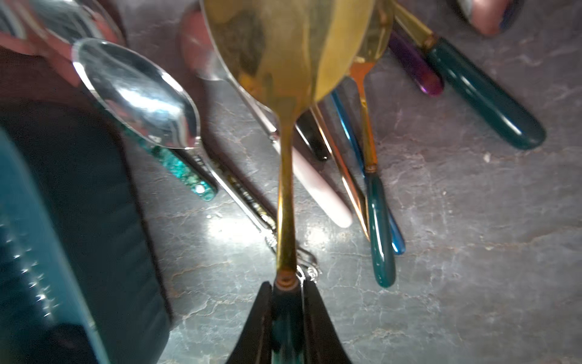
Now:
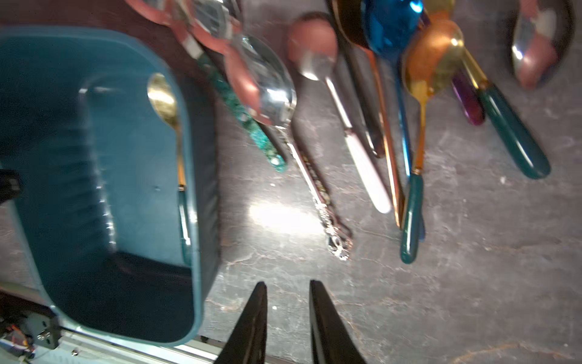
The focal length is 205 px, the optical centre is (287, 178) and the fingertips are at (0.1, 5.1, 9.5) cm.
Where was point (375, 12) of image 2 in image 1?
out of view
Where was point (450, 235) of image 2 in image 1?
[437, 239]
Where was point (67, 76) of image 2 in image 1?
out of view
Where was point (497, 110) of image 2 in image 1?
[456, 71]
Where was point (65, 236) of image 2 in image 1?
out of view
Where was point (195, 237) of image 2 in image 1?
[86, 315]
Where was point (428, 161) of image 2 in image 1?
[386, 153]
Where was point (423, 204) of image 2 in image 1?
[393, 208]
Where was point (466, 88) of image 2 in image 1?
[409, 51]
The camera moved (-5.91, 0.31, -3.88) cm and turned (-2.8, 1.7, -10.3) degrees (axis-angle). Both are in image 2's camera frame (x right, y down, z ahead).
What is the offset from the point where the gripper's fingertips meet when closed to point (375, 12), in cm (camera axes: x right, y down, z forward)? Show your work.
Match in image 1: out of view, so can't triangulate
Estimated depth ≈ 13.9 cm
Right of the camera ≈ 6.0 cm
Down from the camera ≈ -10.5 cm
Offset = (right, down, depth) − fingertips = (6.0, -10.5, 13.9) − (0.1, 5.1, 9.5) = (5.9, -15.6, 4.4) cm
If I closed now, would that point be between the fingertips? no
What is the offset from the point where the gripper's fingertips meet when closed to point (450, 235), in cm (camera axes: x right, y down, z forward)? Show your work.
Match in image 1: (437, 239)
Lens distortion: small
Without the rotation = (437, 239) rotated by (2.8, -1.7, 10.3) degrees = (414, 251)
Shift in x = 414 − 450 = -36 px
Pixels from centre = 414 − 287 = 127 px
Depth = (focal length × move right − pixels from centre × move ahead) / shift = (205 × (-5.91) − 127 × (-3.88)) / (-36) = (-1211.55 − (-492.76)) / (-36) = -718.79 / (-36) = 20.0 cm
Right of the camera ≈ 16.0 cm
Down from the camera ≈ 5.2 cm
Offset = (right, down, depth) − fingertips = (16.0, 5.2, 20.0) − (0.1, 5.1, 9.5) = (15.9, 0.1, 10.5) cm
If I closed now, would that point be between the fingertips? no
